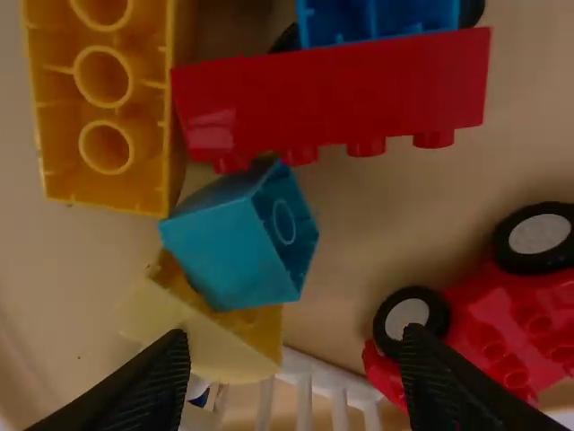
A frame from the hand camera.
<question>If a person described the red block at <355, 94> as being to the left of the yellow block at <236, 345> here, did they make an error?</question>
<answer>Yes</answer>
<question>A robot computes the horizontal offset from the red block at <355, 94> to the yellow block at <236, 345> in image pixels, with x increasing rightward. Is that offset positive or negative?</question>
<answer>Negative</answer>
